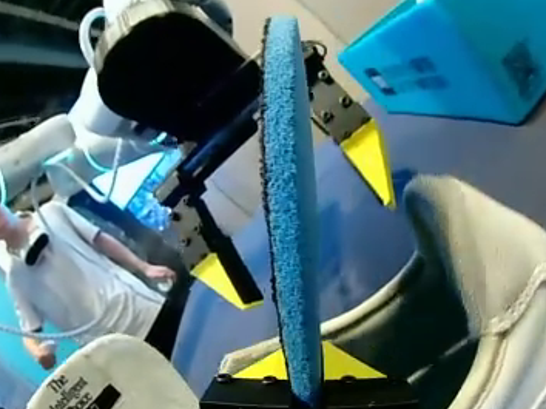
depth of pixel (190, 167) (inches): 7.8
sensor-to-pixel (70, 19) distance (inches): 149.2
depth diff pixel (134, 315) - pixel (264, 239) (inches): 17.7
depth reading for pixel (264, 403) (inches): 2.8
nearer the camera, pixel (378, 230) or pixel (337, 87): pixel (337, 87)
estimated 3D distance, pixel (70, 19) to pixel (134, 315) (inches): 201.6
